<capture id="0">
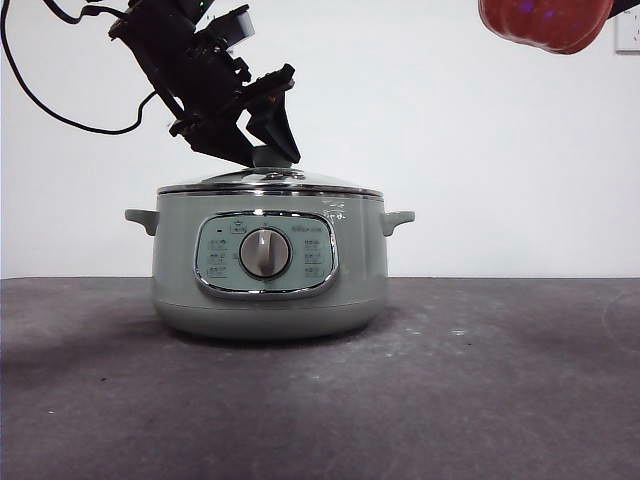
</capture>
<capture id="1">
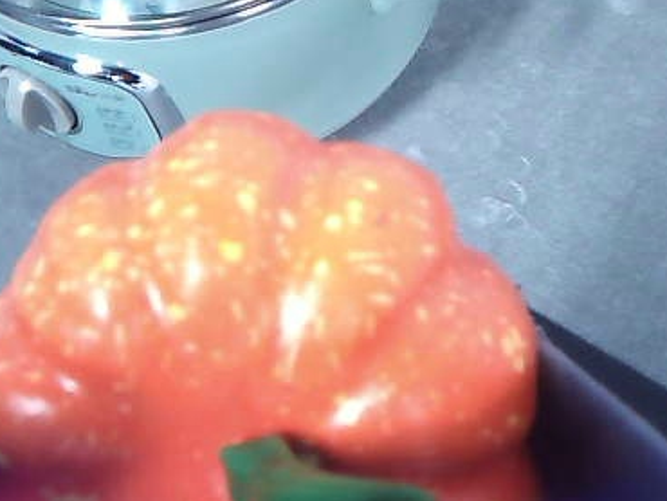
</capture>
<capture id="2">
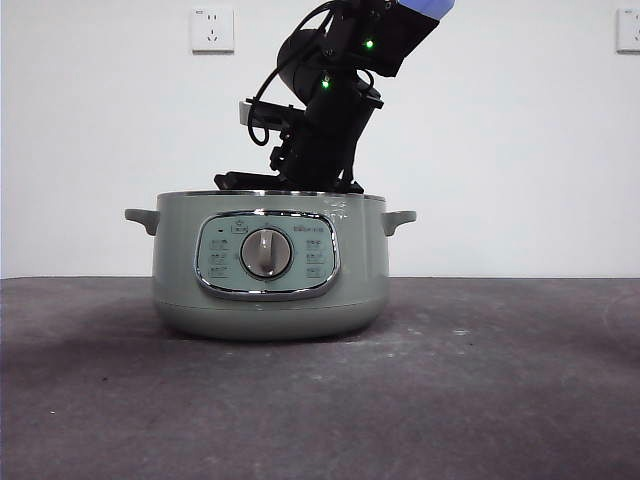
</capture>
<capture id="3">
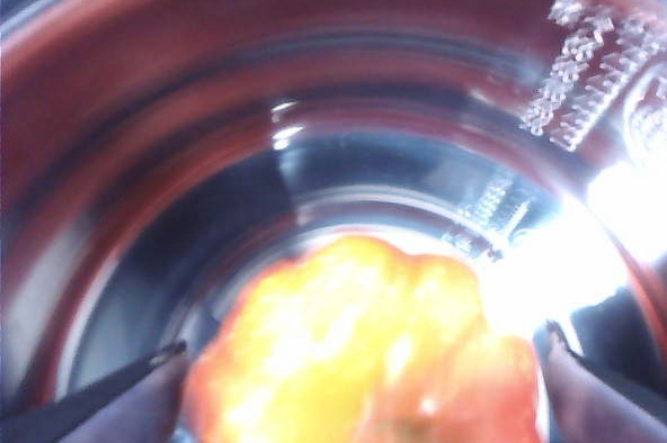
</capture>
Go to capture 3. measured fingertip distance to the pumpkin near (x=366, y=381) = 2.8 centimeters.
